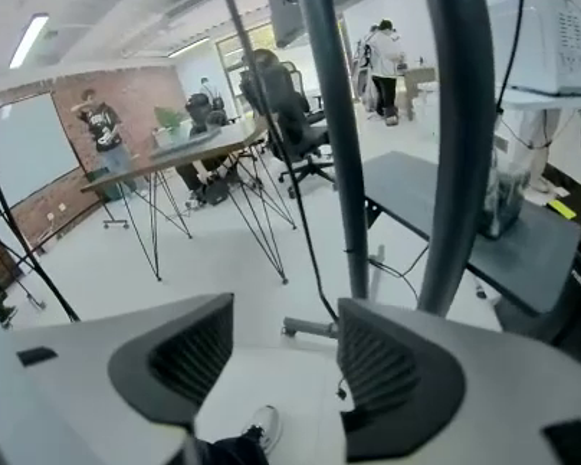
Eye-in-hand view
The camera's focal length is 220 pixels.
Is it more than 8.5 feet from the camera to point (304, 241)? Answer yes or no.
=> no
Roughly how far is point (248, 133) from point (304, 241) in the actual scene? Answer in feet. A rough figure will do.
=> about 3 feet
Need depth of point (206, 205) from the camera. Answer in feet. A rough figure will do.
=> about 7 feet
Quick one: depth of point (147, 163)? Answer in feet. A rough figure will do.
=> about 3 feet
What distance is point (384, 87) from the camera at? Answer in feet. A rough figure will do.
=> about 9 feet
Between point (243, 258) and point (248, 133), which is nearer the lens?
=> point (248, 133)
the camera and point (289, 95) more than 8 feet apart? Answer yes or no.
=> no
